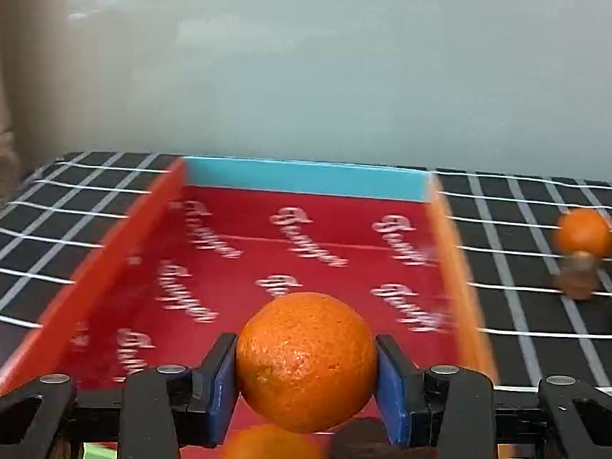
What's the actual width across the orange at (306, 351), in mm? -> 34 millimeters
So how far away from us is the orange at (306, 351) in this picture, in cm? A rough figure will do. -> 12 centimeters
